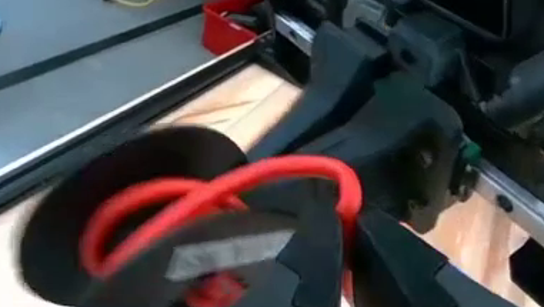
**What's the range from the camera to pixel (127, 54)?**
213.8 centimeters

**What's the range from the camera to pixel (206, 259)?**
10.8 centimeters

**Could you estimate how far pixel (329, 44) is from the camera?**
16.9 centimeters

**Is pixel (536, 76) or pixel (257, 14) the nearer one?**
pixel (536, 76)

**What depth does the camera see pixel (329, 223) at?**
9.0 centimeters

**Give the depth of pixel (317, 286) relative to the camera.**
6.6 centimeters

**If I drew a straight line from pixel (206, 259) to pixel (536, 76), how long would it be?**
13.6 centimeters

